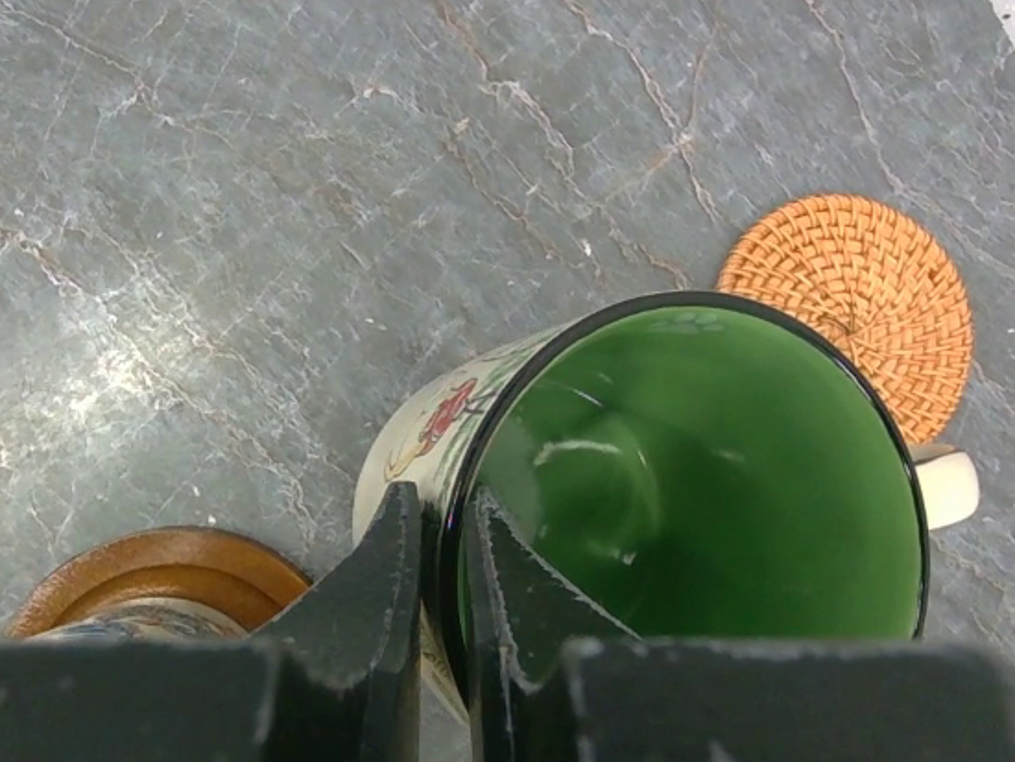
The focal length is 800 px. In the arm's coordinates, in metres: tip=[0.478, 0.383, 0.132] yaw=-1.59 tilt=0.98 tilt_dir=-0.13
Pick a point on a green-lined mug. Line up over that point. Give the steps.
Green-lined mug: at (674, 432)
Spot straight below the gripper: (395, 488)
Error right in the picture ≈ 0.064 m
Error up in the picture ≈ 0.014 m
Picture right, in the arm's axes = (cos(yaw), sin(yaw)) = (cos(-1.59), sin(-1.59)) = (-0.019, -1.000)
Picture up, in the arm's axes = (-sin(yaw), cos(yaw)) = (1.000, -0.019)
Move = error right · picture right + error up · picture up = 0.064 · (-0.019, -1.000) + 0.014 · (1.000, -0.019) = (0.013, -0.064) m
Target = tip + move = (0.478, 0.383) + (0.013, -0.064) = (0.491, 0.319) m
Distance to move = √(0.013² + (-0.064)²) = 0.065 m
Lined up already (within 0.02 m)? 0.065 ≥ 0.02, so no
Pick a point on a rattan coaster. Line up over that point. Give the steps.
Rattan coaster: at (836, 261)
Spot straight below the gripper: (395, 488)
Error right in the picture ≈ 0.154 m
Error up in the picture ≈ 0.079 m
Picture right, in the arm's axes = (cos(yaw), sin(yaw)) = (cos(-1.59), sin(-1.59)) = (-0.019, -1.000)
Picture up, in the arm's axes = (-sin(yaw), cos(yaw)) = (1.000, -0.019)
Move = error right · picture right + error up · picture up = 0.154 · (-0.019, -1.000) + 0.079 · (1.000, -0.019) = (0.076, -0.156) m
Target = tip + move = (0.478, 0.383) + (0.076, -0.156) = (0.554, 0.227) m
Distance to move = √(0.076² + (-0.156)²) = 0.174 m
Lined up already (within 0.02 m)? 0.174 ≥ 0.02, so no
